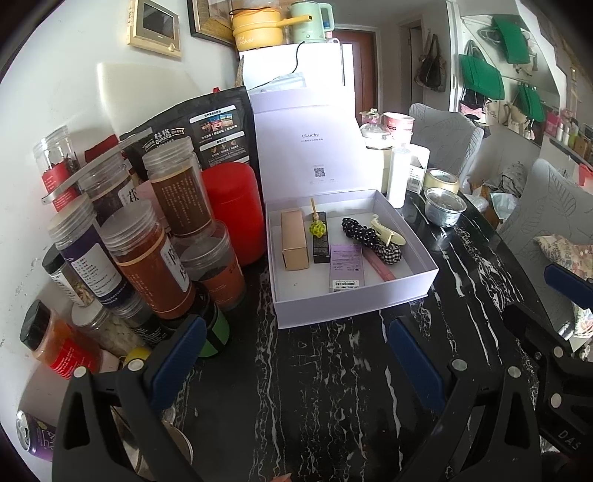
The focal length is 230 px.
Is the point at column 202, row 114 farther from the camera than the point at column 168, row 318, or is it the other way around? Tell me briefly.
The point at column 202, row 114, I'd say.
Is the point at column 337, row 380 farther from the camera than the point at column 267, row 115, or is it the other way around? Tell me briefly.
The point at column 267, row 115, I'd say.
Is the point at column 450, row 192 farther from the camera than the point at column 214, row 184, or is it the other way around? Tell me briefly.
The point at column 450, row 192, I'd say.
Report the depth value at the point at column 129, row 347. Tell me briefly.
Roughly 22.8 centimetres from the viewpoint.
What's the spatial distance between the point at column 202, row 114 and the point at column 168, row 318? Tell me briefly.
approx 32.3 centimetres
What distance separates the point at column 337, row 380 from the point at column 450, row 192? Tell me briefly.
About 44.6 centimetres, straight-line.
